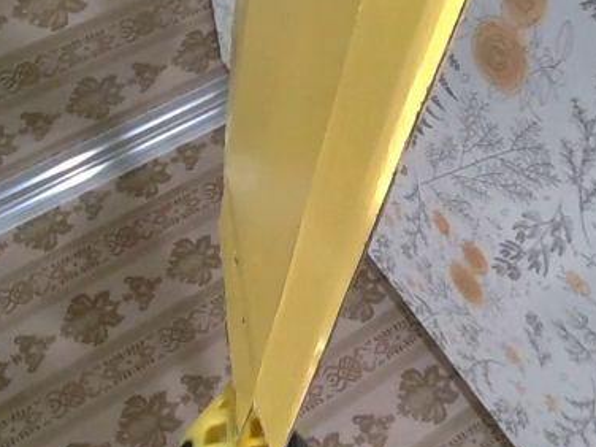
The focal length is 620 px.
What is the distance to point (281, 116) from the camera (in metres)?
0.204

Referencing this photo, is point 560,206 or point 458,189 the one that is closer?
point 560,206

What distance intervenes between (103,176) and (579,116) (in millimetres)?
636

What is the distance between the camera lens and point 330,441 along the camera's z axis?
65.3cm

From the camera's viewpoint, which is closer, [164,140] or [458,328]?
[458,328]

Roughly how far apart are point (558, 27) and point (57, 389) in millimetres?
619

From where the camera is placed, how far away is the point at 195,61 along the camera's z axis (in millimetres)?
794

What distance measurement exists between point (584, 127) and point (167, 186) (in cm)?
59.4

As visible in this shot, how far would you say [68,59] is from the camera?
0.693 metres

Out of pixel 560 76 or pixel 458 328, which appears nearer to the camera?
pixel 560 76

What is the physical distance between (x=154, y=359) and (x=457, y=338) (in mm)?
341

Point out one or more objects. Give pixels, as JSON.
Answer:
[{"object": "box", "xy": [338, 94]}]

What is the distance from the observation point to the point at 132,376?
690mm

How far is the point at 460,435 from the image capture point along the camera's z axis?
651mm

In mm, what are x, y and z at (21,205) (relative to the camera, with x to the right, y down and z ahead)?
(-334, -21, 775)

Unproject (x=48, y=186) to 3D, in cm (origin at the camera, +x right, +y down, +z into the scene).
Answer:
(-30.4, -4.4, 78.2)

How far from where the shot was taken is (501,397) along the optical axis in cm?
53.6

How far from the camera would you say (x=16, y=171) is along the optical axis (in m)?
0.770
